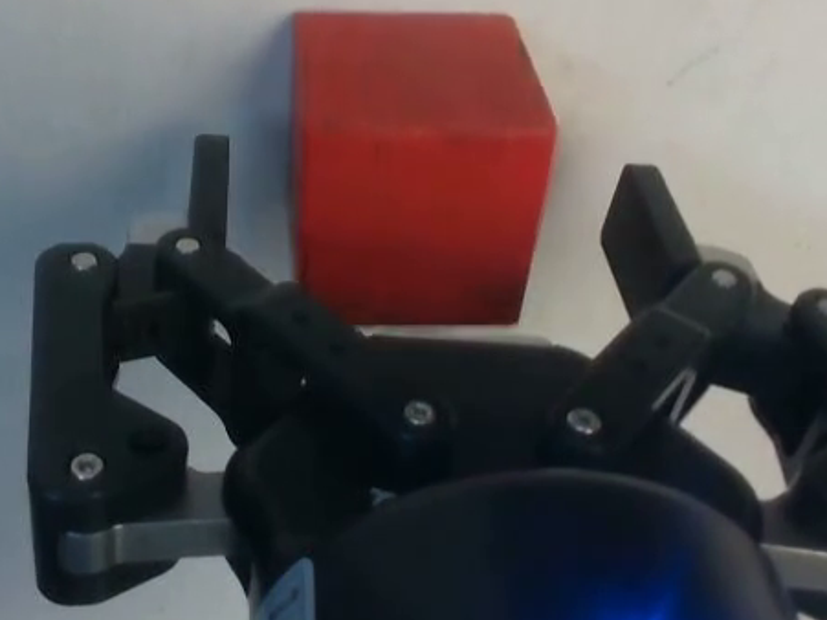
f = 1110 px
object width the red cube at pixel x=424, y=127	4.9 cm
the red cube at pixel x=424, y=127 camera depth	21.1 cm
